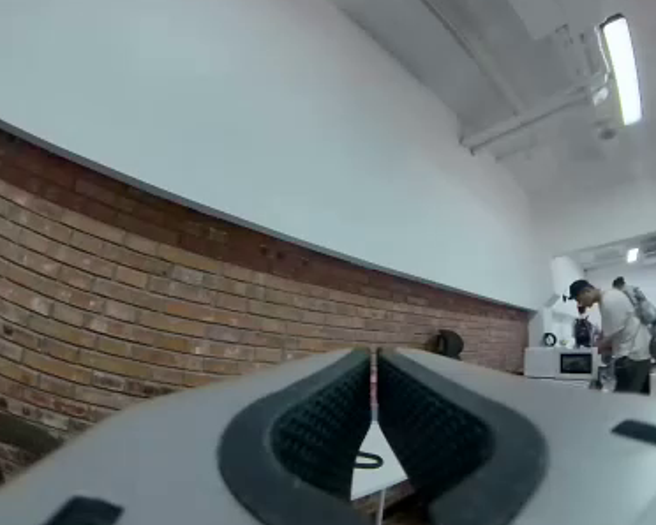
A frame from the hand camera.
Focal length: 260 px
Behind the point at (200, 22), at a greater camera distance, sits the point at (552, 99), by 0.50m.
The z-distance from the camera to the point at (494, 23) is 1.26m.
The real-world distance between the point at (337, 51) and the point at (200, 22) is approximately 0.83m.
